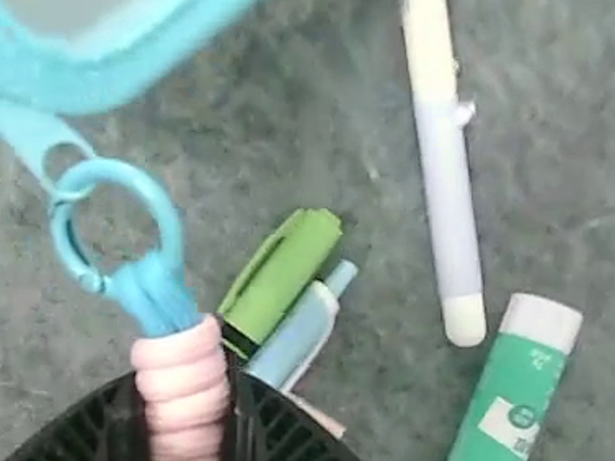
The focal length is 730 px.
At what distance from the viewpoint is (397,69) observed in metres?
0.21

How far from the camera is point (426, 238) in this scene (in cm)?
21.5

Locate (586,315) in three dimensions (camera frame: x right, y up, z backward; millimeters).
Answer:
(83, -26, -227)

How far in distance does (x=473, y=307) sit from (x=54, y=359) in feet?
0.38

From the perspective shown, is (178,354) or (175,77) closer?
(178,354)

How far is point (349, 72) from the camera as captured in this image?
0.688 ft

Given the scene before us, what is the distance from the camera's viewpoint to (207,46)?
198mm

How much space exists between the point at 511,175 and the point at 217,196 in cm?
8.6

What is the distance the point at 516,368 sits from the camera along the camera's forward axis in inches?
7.93

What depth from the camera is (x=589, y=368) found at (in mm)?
227

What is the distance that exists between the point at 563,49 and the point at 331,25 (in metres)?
0.07

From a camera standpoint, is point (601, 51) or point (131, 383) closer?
point (131, 383)

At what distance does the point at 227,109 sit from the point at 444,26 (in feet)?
0.21

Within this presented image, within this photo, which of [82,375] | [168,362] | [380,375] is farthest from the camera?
[380,375]

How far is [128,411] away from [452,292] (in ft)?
0.39

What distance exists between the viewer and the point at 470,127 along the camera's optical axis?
219 millimetres

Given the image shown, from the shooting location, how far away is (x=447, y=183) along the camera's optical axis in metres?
0.21

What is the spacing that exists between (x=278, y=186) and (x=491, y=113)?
0.07m

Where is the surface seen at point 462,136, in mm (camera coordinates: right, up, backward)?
(43, 26, -212)

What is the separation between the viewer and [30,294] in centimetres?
18.6

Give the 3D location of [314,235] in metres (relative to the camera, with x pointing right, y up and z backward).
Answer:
(0.002, -0.001, -0.197)

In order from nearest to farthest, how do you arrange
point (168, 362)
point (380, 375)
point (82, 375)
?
point (168, 362)
point (82, 375)
point (380, 375)

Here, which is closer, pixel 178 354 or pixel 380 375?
pixel 178 354
